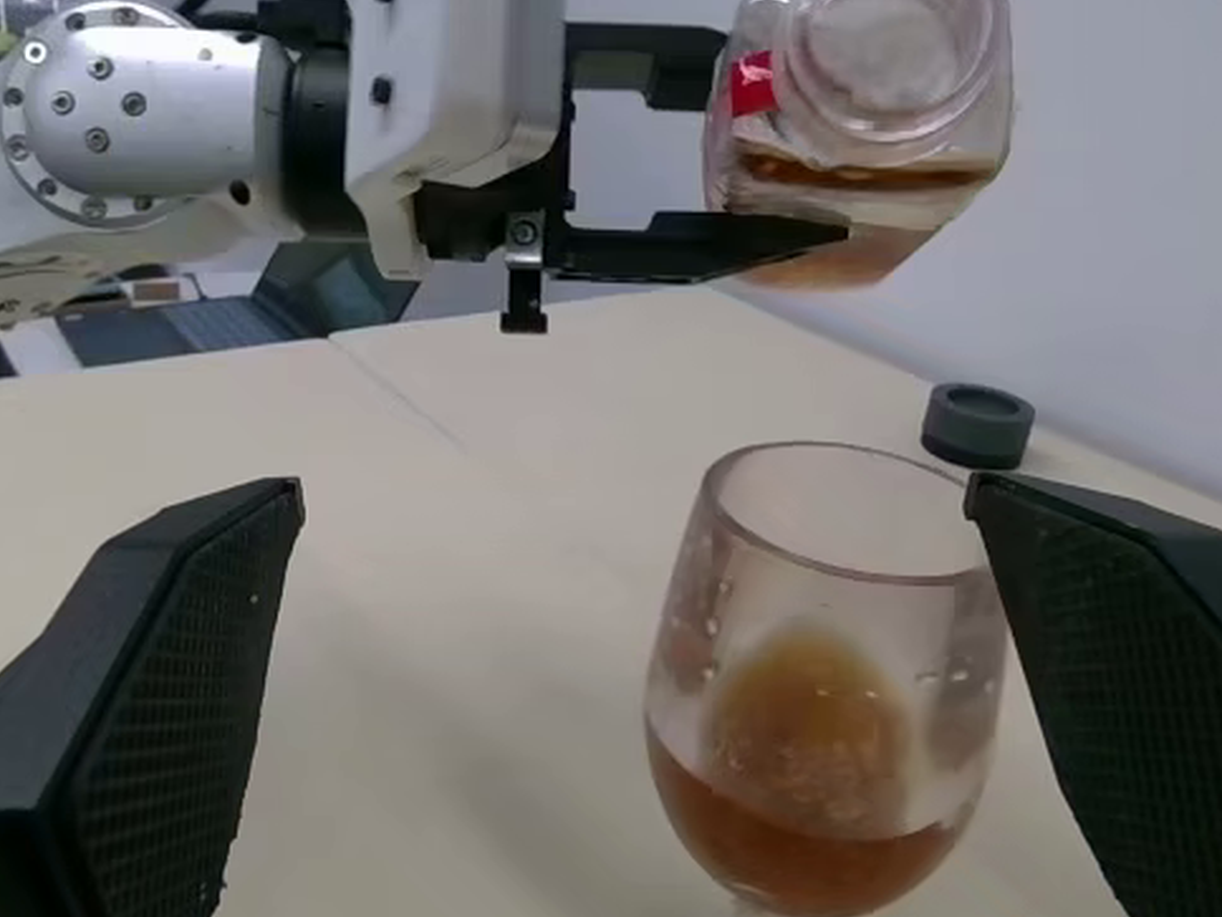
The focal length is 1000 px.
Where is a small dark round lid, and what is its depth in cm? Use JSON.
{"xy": [973, 428], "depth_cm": 62.0}
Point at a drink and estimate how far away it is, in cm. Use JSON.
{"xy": [794, 804], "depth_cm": 19.8}
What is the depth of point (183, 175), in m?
0.235
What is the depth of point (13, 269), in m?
0.246
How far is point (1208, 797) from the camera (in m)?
0.067
